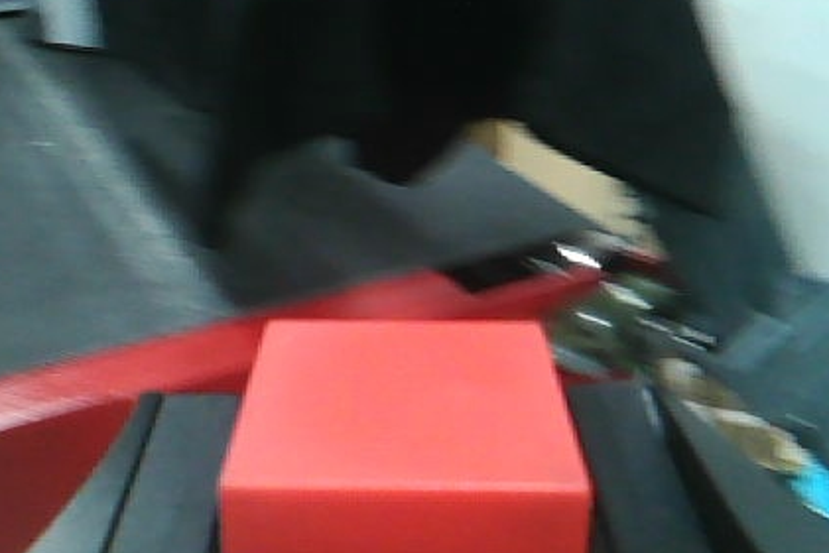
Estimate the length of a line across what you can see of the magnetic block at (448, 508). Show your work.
Actual size ≈ 3.5 cm
Edges: (221, 508), (589, 508)
Size in the image = 589 − 221 = 368 px
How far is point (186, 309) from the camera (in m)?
0.619
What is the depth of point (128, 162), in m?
0.822
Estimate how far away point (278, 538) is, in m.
0.085
